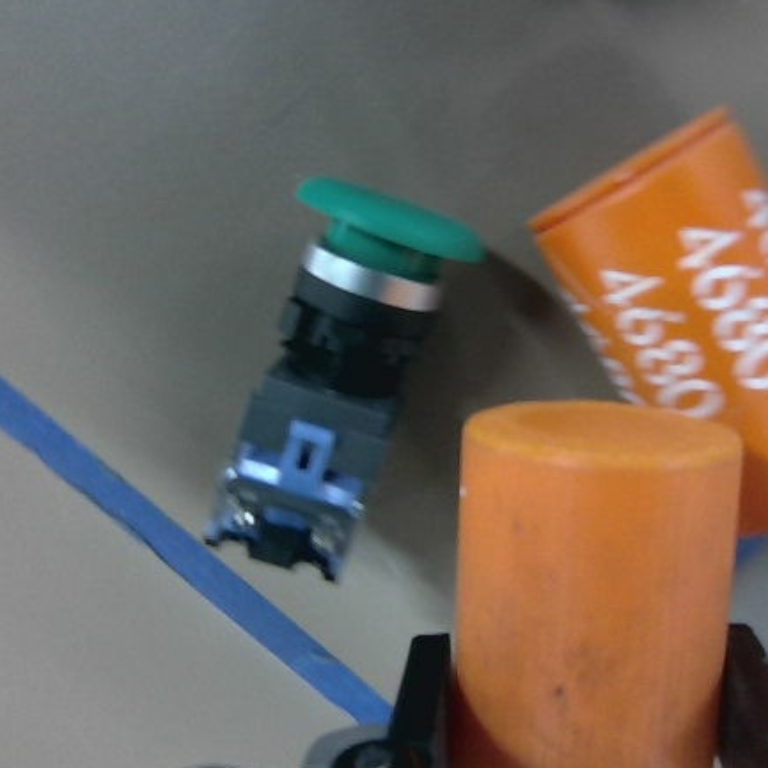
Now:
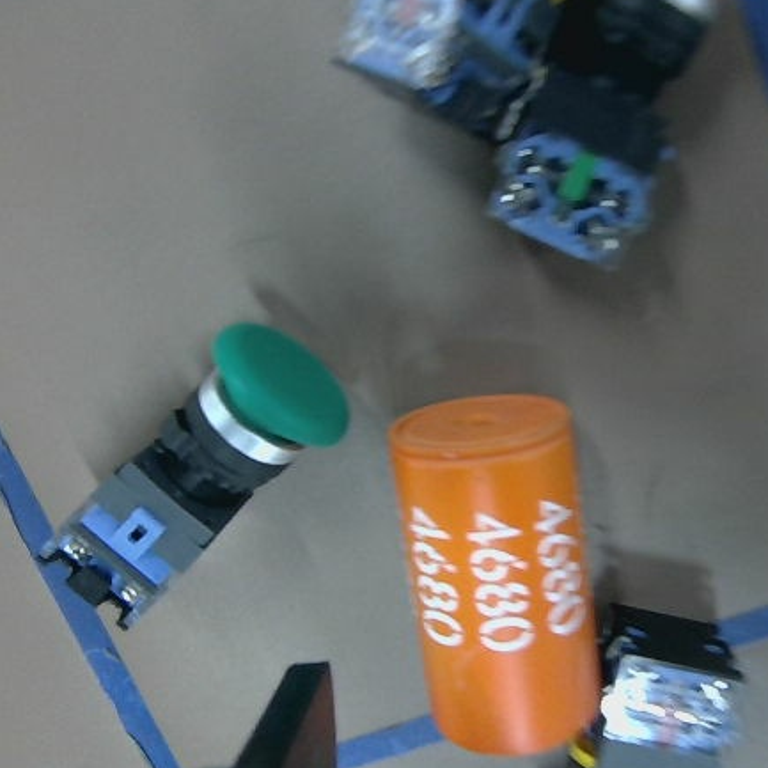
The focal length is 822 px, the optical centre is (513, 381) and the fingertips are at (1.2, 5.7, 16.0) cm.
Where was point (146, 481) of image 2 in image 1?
[291, 389]
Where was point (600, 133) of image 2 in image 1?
out of view
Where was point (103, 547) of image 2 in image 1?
[274, 491]
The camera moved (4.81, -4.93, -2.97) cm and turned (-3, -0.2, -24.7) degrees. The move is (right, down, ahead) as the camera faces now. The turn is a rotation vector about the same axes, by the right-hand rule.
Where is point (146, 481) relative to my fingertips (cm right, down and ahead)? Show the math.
Same point in image 1: (291, 389)
Lens distortion: small
Corrected for the turn = (291, 389) rotated by (3, 0.2, 24.7) degrees = (319, 254)
Disparity in y = 254 - 481 = -227 px
Pixels from centre = 254 - 381 = -127 px
Depth = (focal length * move down - pixels from centre * move ahead) / disparity = (822 * (-4.93) - (-127) * (-2.97)) / (-227) = (-4052.46 - 377.19) / (-227) = -4429.65 / (-227) = 19.5 cm
Right of the camera = (x - centre x) * depth / focal length = (146 - 513) * 19.5 / 822 = -8.7 cm
Down from the camera = (y - centre y) * depth / focal length = (481 - 381) * 19.5 / 822 = 2.4 cm
From the fingertips = (right, down, depth) - fingertips = (-8.7, 2.4, 19.5) - (1.2, 5.7, 16.0) = (-9.9, -3.3, 3.5) cm
Between the fingers? no
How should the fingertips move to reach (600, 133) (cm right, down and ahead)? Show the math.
Same point in image 1: out of view, so can't triangulate
Estimated depth ~ 18.3 cm
Right of the camera = (x - centre x) * depth / focal length = (600 - 513) * 18.3 / 822 = 1.9 cm
Down from the camera = (y - centre y) * depth / focal length = (133 - 381) * 18.3 / 822 = -5.5 cm
From the fingertips = (right, down, depth) - fingertips = (1.9, -5.5, 18.3) - (1.2, 5.7, 16.0) = (0.7, -11.2, 2.3) cm
Between the fingers? no
